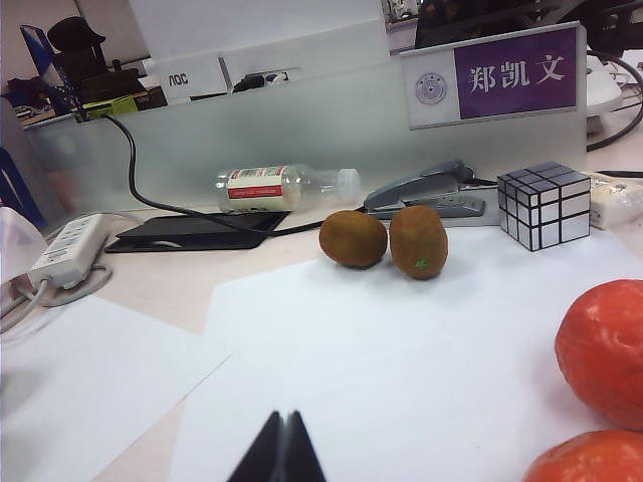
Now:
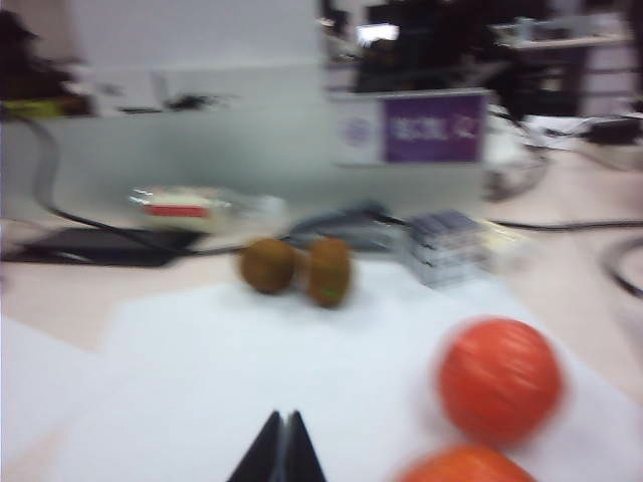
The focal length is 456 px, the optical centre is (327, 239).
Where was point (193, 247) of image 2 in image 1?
[276, 226]
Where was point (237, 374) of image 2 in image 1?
[338, 351]
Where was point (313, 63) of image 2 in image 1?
[375, 21]
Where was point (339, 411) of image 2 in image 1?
[448, 385]
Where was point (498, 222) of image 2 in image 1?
[598, 171]
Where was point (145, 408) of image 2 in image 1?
[255, 387]
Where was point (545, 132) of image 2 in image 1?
[638, 66]
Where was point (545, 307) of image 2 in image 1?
out of view
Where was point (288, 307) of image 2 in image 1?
[379, 282]
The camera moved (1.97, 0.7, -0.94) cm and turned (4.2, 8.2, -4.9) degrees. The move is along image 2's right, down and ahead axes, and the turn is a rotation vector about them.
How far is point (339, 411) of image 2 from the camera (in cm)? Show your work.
Same point in image 1: (448, 385)
Lens distortion: small
Without the rotation = (448, 385) rotated by (-4.2, -8.2, 4.9) degrees = (368, 426)
Shift in x = 368 - 339 = 29 px
Pixels from centre = 368 - 327 = 41 px
Depth = (focal length * move right - pixels from centre * move ahead) / shift = (456 * 1.97 - 41 * (-0.94)) / 29 = (898.32 - (-38.54)) / 29 = 936.86 / 29 = 32.3 cm
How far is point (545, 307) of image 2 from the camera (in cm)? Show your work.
Same point in image 1: out of view, so can't triangulate
Depth ~ 41.2 cm
